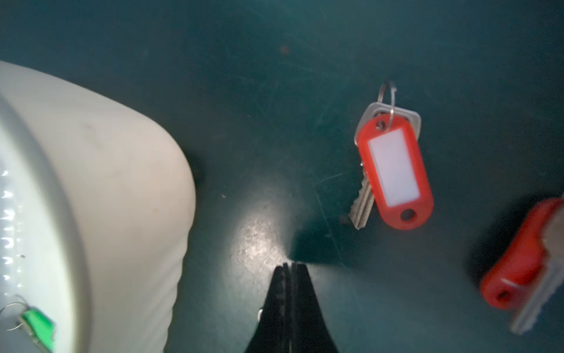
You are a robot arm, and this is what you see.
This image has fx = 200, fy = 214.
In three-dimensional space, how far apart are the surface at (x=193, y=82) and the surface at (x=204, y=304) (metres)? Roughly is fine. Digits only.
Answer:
0.12
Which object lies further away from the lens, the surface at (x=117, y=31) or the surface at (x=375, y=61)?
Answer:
surface at (x=117, y=31)
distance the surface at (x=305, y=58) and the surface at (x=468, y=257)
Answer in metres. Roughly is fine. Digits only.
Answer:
0.11
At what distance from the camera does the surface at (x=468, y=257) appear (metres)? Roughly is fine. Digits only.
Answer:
0.09
